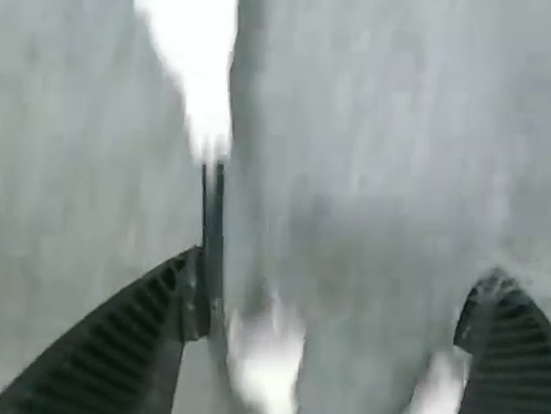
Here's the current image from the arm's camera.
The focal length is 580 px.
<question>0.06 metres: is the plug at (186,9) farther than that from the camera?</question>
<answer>Yes</answer>
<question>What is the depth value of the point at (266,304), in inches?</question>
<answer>About 7.2 inches</answer>
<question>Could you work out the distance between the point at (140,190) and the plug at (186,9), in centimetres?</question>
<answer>About 5.2 centimetres</answer>
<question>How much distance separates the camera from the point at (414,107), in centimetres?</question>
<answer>About 15.3 centimetres</answer>
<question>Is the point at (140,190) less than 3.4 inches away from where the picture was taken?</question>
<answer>No</answer>
